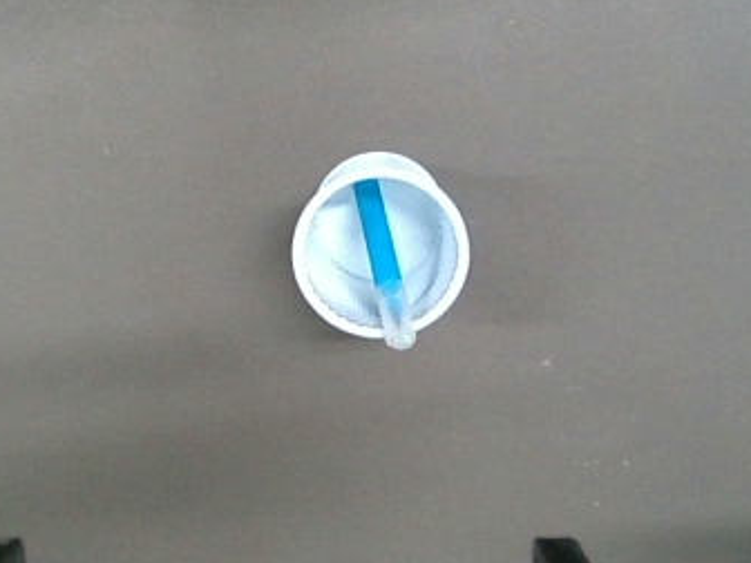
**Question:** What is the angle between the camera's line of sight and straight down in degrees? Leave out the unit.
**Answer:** 13

